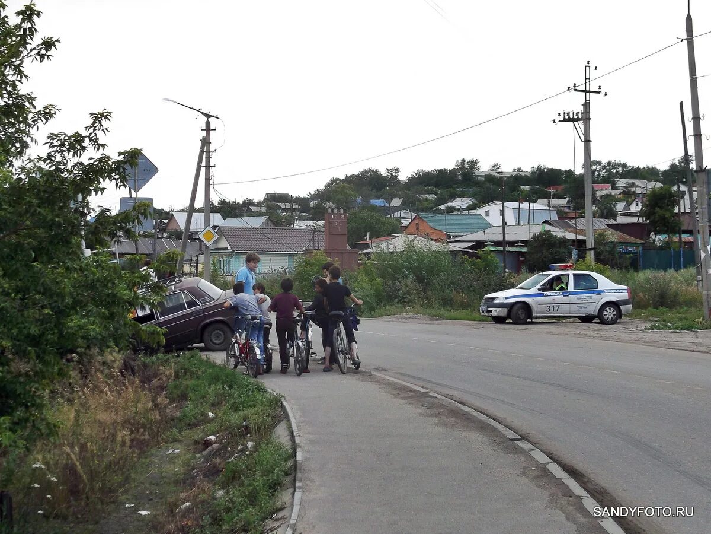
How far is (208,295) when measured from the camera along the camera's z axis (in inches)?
699

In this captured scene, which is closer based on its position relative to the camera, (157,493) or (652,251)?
(157,493)

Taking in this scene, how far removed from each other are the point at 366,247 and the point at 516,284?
45.6 m

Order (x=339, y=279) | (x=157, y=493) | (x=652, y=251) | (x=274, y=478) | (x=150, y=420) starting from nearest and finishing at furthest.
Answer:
(x=274, y=478), (x=157, y=493), (x=150, y=420), (x=339, y=279), (x=652, y=251)

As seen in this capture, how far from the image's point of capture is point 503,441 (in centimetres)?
801

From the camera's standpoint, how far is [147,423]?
1073cm

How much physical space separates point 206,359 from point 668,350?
376 inches

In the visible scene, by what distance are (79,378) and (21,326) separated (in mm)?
6466

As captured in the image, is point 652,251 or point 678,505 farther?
point 652,251

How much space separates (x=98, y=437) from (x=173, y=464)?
3.85 feet

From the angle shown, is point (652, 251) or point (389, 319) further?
point (652, 251)

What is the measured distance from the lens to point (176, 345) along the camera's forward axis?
691 inches

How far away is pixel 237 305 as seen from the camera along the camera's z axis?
1381 cm

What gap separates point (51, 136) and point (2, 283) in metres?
1.29

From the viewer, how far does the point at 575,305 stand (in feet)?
82.3

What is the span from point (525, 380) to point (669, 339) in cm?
844

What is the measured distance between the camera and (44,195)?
591 centimetres

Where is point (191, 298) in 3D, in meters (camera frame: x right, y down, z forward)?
(-3.68, 0.71, 17.62)

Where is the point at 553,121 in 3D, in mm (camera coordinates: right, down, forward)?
(9883, -7224, 39281)

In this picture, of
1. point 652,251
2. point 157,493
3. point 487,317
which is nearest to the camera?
point 157,493

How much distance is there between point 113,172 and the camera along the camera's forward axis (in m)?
6.39

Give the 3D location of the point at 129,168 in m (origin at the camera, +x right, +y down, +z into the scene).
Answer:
(-1.90, -0.83, 6.61)

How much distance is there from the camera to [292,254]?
60312 mm
